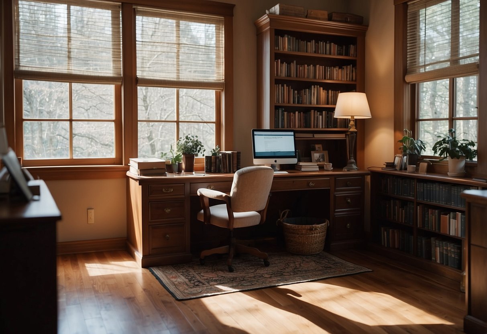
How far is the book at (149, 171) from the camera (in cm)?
383.2
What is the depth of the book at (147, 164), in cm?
383.8
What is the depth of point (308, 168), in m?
4.39
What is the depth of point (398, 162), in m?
4.18
